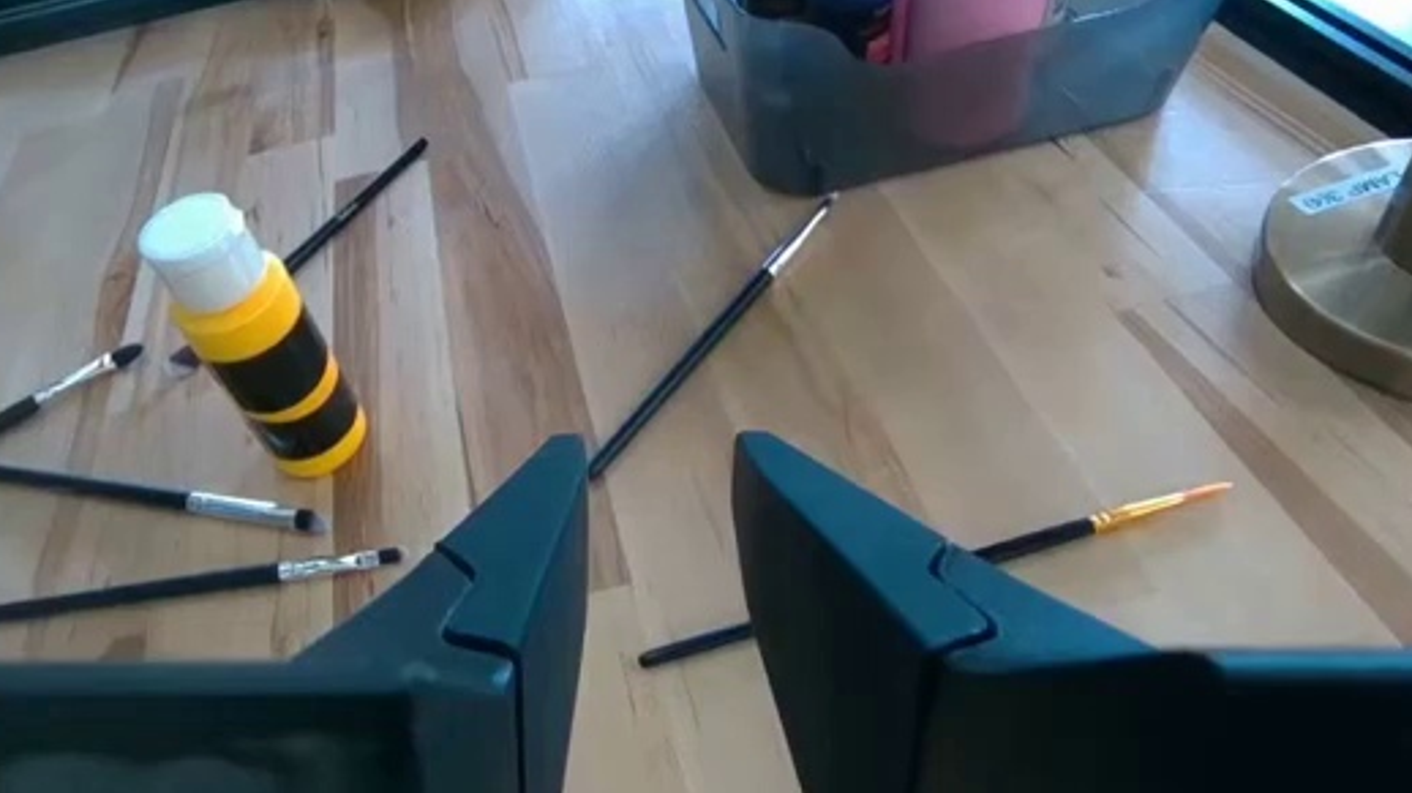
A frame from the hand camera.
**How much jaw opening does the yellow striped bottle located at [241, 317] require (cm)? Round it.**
About 3 centimeters, judging by the image.

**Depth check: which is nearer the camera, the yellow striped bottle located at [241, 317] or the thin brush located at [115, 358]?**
I'd say the yellow striped bottle.

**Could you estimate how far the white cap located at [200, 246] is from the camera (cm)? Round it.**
23 centimeters.

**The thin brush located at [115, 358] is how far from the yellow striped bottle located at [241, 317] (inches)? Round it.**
Around 5 inches, point to point.

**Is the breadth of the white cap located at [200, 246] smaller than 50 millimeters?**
Yes.

